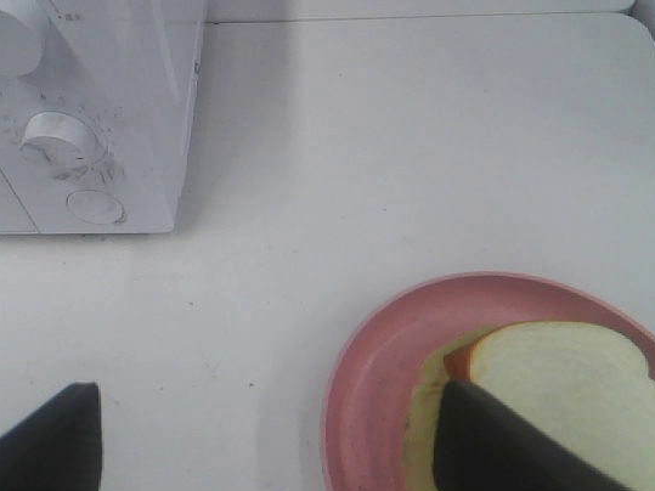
Input: How far does the arm still need to advance before the fingertips are even with the sandwich seen at 562,377? I need it in centimetres.
Output: About 16.5 centimetres
Input: L/R offset to the pink plate seen at 350,413 from the tips? I need it in centimetres.
Output: Right by 5.0 centimetres
Input: so is the sandwich seen at 562,377 left of the tool tip or what
True or false?
Output: False
